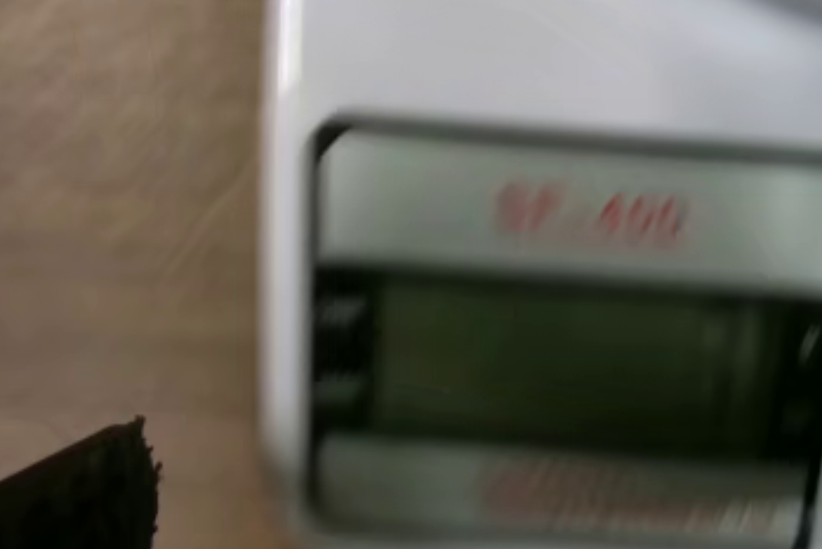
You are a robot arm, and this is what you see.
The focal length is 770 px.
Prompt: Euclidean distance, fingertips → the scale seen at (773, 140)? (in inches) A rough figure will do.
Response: Roughly 2 in.

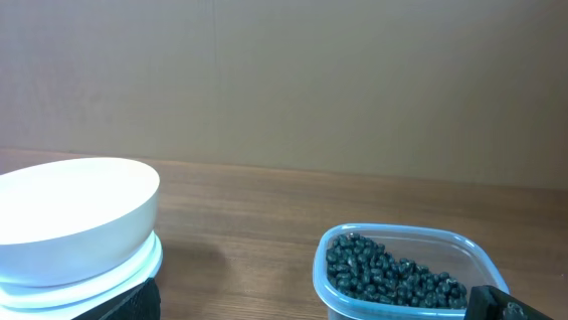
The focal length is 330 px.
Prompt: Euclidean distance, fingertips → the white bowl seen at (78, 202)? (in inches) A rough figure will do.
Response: Roughly 15 in.

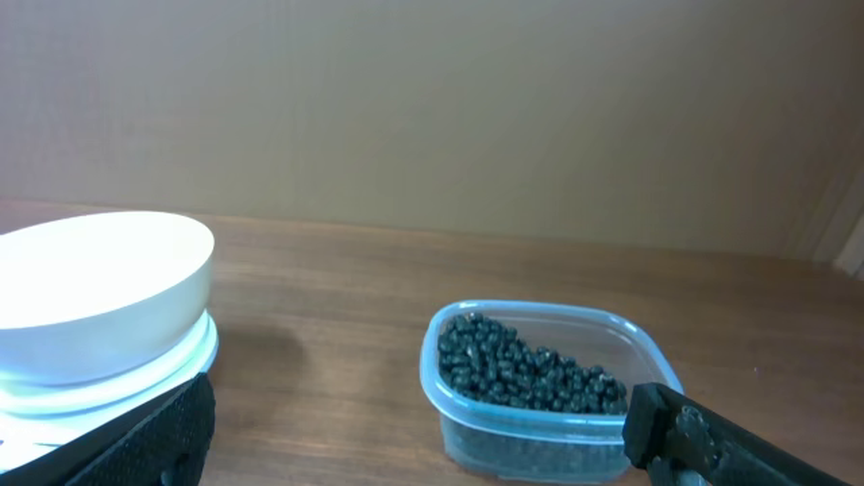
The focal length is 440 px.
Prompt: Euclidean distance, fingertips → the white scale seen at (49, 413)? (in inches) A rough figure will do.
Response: Roughly 12 in.

